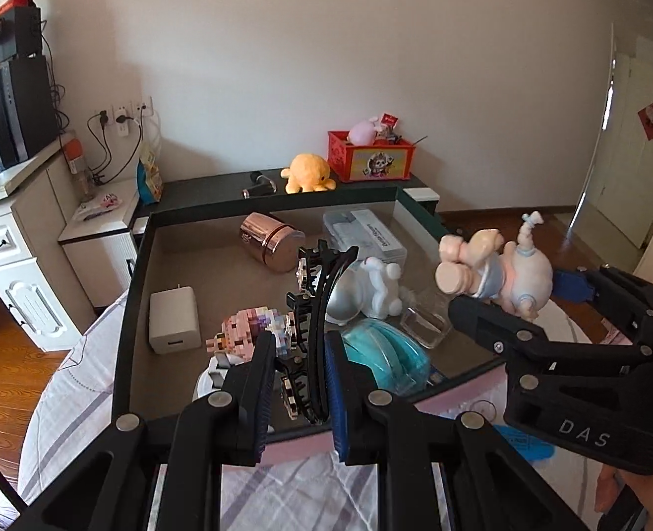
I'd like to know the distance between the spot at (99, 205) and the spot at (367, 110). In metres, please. I get 1.191 m.
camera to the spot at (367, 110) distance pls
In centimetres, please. About 125.7 cm from the camera.
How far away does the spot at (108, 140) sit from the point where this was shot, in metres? The depth is 0.920 m.
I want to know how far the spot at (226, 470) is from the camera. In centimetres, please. That's 15.3 cm.
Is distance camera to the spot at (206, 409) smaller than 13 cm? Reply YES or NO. YES
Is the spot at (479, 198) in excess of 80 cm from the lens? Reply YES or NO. YES
